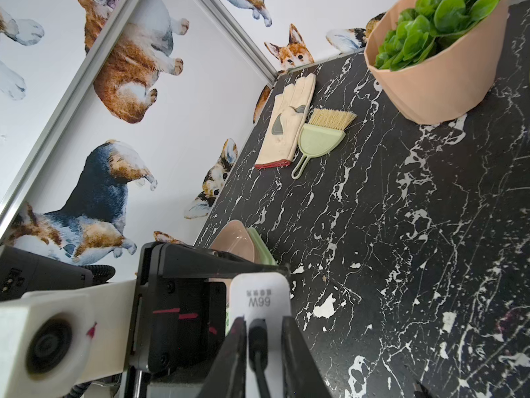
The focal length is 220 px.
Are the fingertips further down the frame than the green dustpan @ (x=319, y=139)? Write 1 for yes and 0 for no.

1.

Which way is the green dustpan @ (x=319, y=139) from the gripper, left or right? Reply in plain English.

To grasp the green dustpan @ (x=319, y=139), the jaws have to slide right.

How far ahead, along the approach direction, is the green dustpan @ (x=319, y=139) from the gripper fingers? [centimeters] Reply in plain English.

In the pointing direction, the distance still to close between the jaws and the green dustpan @ (x=319, y=139) is 41.7 cm.

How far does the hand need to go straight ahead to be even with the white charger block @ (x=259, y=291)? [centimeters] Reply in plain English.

The axial distance from the jaws to the white charger block @ (x=259, y=291) is 0.9 cm.

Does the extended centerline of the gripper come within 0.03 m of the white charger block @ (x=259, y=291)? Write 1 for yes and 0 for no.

1

